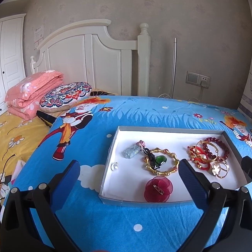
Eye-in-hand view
The depth at the green pendant at pixel (160, 159) is 21.8 centimeters.
Pixel (99, 106) is at a depth of 41.9 centimeters.
The estimated depth of the tray at pixel (108, 161) from the camera is 19.6 centimeters.
